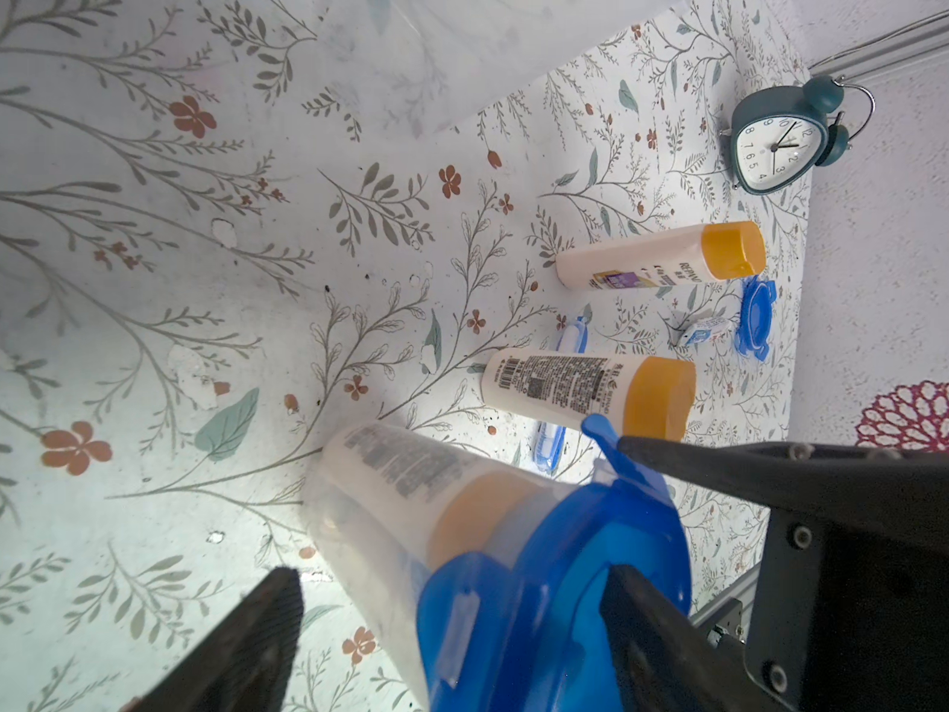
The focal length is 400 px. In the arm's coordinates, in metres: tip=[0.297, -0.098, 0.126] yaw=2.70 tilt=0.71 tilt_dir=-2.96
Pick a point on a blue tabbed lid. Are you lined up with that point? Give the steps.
Blue tabbed lid: pixel (544, 600)
Going straight down, the gripper lands at: (462, 587)
Gap right in the image ~ 0.009 m
Gap up in the image ~ 0.002 m
Image right, in the arm's axes = (cos(yaw), sin(yaw)) = (cos(2.70), sin(2.70)) = (-0.904, 0.427)
Image up, in the arm's axes = (-sin(yaw), cos(yaw)) = (-0.427, -0.904)
Move = gap right * image right + gap up * image up = 0.009 * (-0.904, 0.427) + 0.002 * (-0.427, -0.904) = (-0.009, 0.002) m
Target = tip + move = (0.297, -0.098) + (-0.009, 0.002) = (0.288, -0.096) m
Distance to move = sqrt((-0.009)**2 + 0.002**2) = 0.009 m
Lined up (within 0.02 m)? 0.009 < 0.02, so yes
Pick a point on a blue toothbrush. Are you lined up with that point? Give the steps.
Blue toothbrush: pixel (547, 444)
Going straight down, the gripper lands at: (462, 587)
Gap right in the image ~ 0.159 m
Gap up in the image ~ -0.022 m (as if seen from straight overhead; perspective puts the point's pixel above the landing spot)
Image right, in the arm's axes = (cos(yaw), sin(yaw)) = (cos(2.70), sin(2.70)) = (-0.904, 0.427)
Image up, in the arm's axes = (-sin(yaw), cos(yaw)) = (-0.427, -0.904)
Move = gap right * image right + gap up * image up = 0.159 * (-0.904, 0.427) + (-0.022) * (-0.427, -0.904) = (-0.134, 0.088) m
Target = tip + move = (0.297, -0.098) + (-0.134, 0.088) = (0.163, -0.010) m
Distance to move = sqrt((-0.134)**2 + 0.088**2) = 0.160 m
Lined up (within 0.02 m)? 0.160 >= 0.02, so no
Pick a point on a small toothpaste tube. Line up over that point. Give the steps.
Small toothpaste tube: pixel (703, 330)
Going straight down, the gripper lands at: (462, 587)
Gap right in the image ~ 0.383 m
Gap up in the image ~ 0.051 m
Image right, in the arm's axes = (cos(yaw), sin(yaw)) = (cos(2.70), sin(2.70)) = (-0.904, 0.427)
Image up, in the arm's axes = (-sin(yaw), cos(yaw)) = (-0.427, -0.904)
Move = gap right * image right + gap up * image up = 0.383 * (-0.904, 0.427) + 0.051 * (-0.427, -0.904) = (-0.368, 0.117) m
Target = tip + move = (0.297, -0.098) + (-0.368, 0.117) = (-0.071, 0.019) m
Distance to move = sqrt((-0.368)**2 + 0.117**2) = 0.386 m
Lined up already (within 0.02 m)? 0.386 >= 0.02, so no
